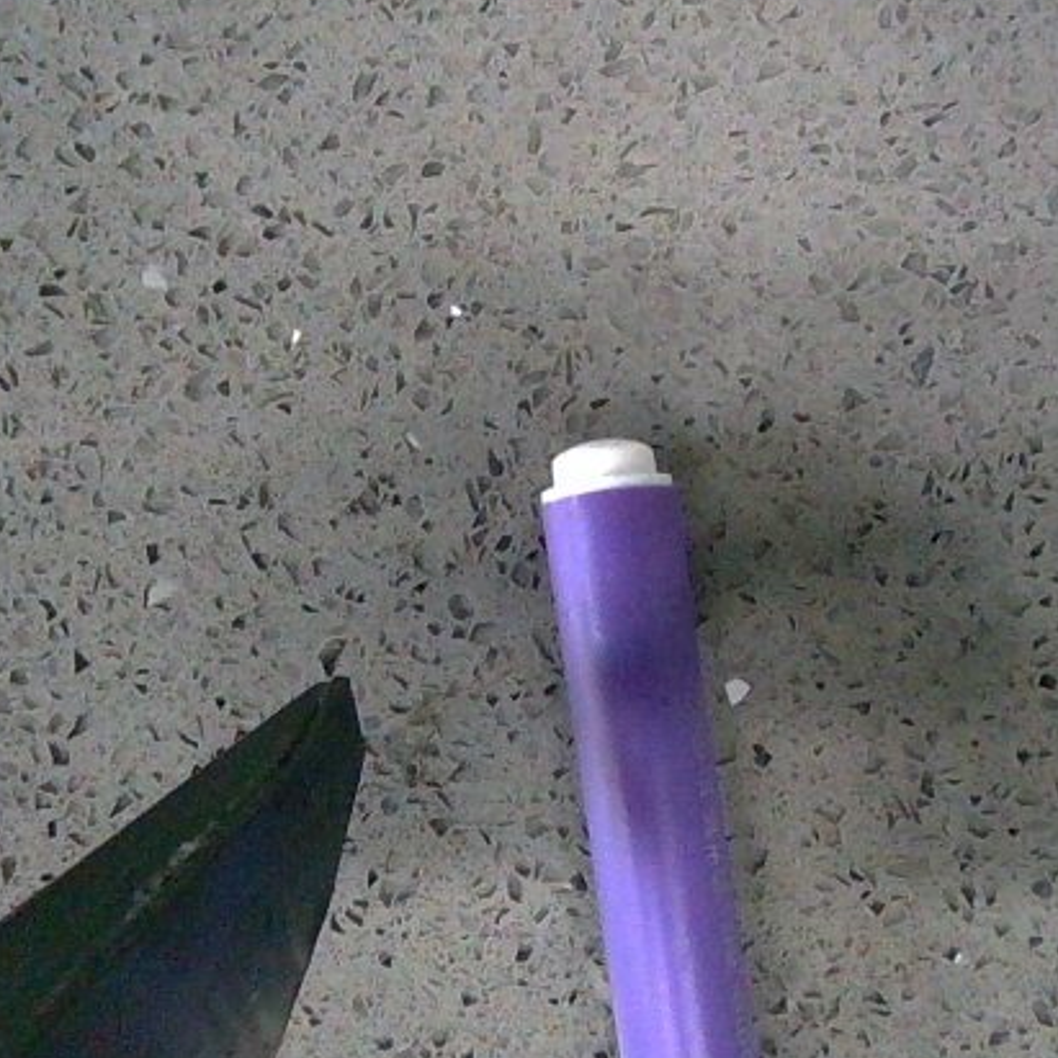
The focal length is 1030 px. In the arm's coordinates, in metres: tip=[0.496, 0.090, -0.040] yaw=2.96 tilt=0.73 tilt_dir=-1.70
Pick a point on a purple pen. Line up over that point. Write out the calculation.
Purple pen: at (644, 832)
Spot straight below the gripper: (748, 726)
Offset right in the image ≈ -0.012 m
Offset up in the image ≈ -0.011 m
Image right, in the arm's axes = (cos(yaw), sin(yaw)) = (cos(2.96), sin(2.96)) = (-0.984, 0.181)
Image up, in the arm's axes = (-sin(yaw), cos(yaw)) = (-0.181, -0.984)
Move = offset right × image right + offset up × image up = -0.012 × (-0.984, 0.181) + (-0.011) × (-0.181, -0.984) = (0.014, 0.009) m
Goal = tip + move = (0.496, 0.090) + (0.014, 0.009) = (0.510, 0.099) m
Length of the move = √(0.014² + 0.009²) = 0.017 m
Lined up already (within 0.02 m)? 0.017 < 0.02, so yes
